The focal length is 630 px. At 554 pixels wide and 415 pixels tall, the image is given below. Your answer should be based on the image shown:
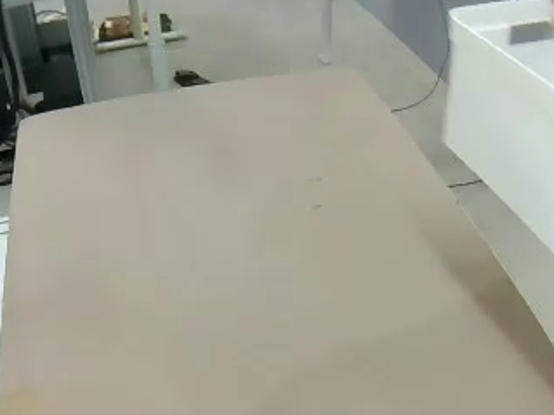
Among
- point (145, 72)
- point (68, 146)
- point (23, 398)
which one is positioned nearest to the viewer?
point (23, 398)

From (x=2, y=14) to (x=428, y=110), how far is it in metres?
1.87

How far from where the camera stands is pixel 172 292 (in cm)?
70.0

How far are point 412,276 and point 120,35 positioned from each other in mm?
3187

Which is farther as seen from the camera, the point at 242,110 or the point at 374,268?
the point at 242,110

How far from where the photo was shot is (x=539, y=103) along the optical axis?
1.750 feet

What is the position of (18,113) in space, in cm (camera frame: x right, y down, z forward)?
(-108.6, -42.9, 248.6)

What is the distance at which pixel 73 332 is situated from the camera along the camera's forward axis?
0.65 metres

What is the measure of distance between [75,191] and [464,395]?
585 mm

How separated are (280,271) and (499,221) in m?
1.68

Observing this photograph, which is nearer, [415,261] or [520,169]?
[520,169]

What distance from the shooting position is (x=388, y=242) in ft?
2.52

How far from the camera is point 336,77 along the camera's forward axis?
1.11m

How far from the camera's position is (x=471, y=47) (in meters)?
0.59

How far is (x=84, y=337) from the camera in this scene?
25.48 inches

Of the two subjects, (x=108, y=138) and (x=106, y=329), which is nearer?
(x=106, y=329)

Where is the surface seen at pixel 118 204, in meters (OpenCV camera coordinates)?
(-0.213, -0.007, 0.827)

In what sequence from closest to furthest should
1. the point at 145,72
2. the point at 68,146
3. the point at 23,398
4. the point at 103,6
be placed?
1. the point at 23,398
2. the point at 68,146
3. the point at 145,72
4. the point at 103,6

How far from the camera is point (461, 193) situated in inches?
91.45

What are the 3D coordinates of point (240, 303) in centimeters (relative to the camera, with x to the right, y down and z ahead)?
(-4.0, 10.6, 68.8)

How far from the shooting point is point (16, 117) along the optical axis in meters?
2.49

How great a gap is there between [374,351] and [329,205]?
24.3 centimetres

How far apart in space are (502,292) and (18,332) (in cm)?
56.8
